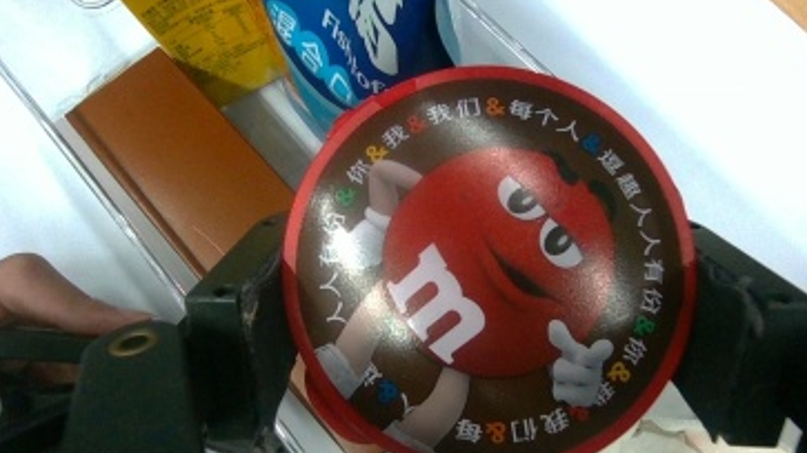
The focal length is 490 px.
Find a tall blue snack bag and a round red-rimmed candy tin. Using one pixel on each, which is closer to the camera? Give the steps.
Tall blue snack bag: pixel (347, 1), depth ≈ 12.8 cm
Round red-rimmed candy tin: pixel (487, 245), depth ≈ 8.0 cm
Comparison: 8.0 < 12.8
Answer: round red-rimmed candy tin
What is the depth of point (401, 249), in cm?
8.1
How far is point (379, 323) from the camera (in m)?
0.080
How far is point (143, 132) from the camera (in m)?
0.194
